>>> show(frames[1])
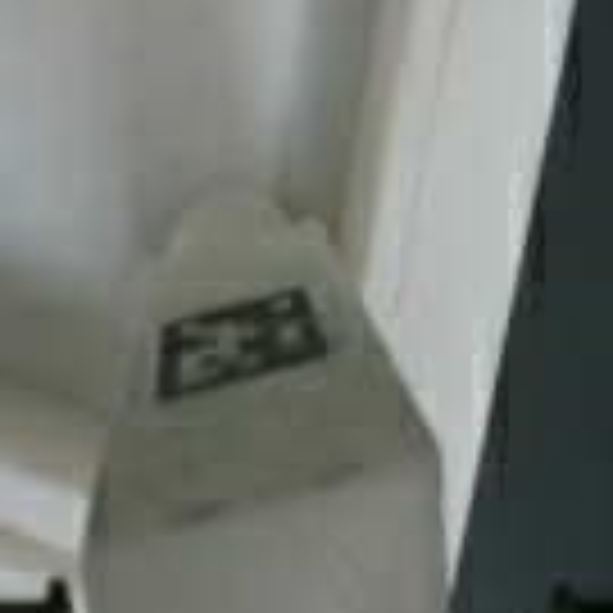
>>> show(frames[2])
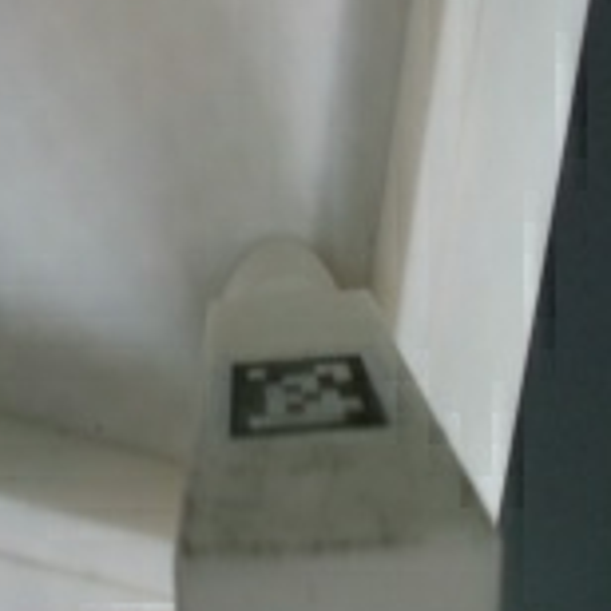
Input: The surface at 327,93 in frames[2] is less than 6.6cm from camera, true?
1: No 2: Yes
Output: 1
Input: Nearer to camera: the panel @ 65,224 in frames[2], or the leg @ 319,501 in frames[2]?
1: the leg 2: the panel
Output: 1
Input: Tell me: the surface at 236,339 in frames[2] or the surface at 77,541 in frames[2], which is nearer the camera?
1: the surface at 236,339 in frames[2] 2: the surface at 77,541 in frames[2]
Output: 1
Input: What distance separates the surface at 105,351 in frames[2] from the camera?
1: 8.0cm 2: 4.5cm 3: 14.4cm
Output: 3
